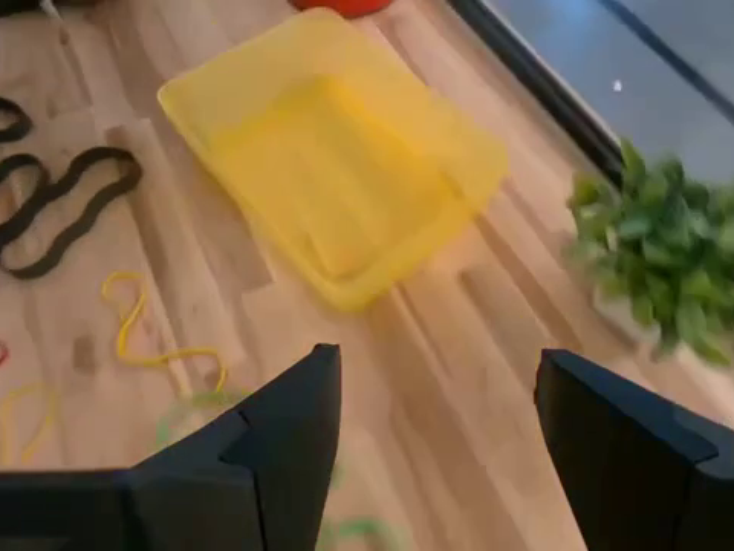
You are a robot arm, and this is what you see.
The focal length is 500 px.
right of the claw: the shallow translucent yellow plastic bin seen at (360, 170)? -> no
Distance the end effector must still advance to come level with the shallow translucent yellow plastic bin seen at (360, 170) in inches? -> 14.5 inches
